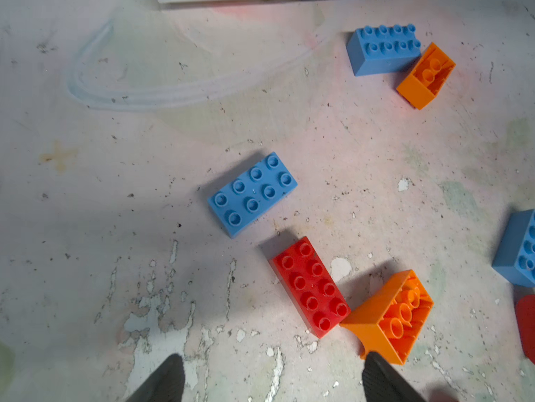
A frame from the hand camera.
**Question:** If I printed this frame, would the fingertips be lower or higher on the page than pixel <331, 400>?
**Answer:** higher

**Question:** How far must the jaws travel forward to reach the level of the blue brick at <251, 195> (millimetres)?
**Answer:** 103

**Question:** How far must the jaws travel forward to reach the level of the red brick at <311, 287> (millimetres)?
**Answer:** 72

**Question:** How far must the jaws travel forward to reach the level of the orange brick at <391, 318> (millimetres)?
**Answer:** 61

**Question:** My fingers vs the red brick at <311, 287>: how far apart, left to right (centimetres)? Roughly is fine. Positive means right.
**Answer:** 3

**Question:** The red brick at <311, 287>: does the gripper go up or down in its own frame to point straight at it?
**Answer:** down

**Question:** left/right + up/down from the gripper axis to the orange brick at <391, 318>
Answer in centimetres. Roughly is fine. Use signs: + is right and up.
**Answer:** 9, -5

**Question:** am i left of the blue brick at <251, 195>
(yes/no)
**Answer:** no

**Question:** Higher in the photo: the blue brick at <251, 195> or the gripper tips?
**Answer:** the blue brick at <251, 195>

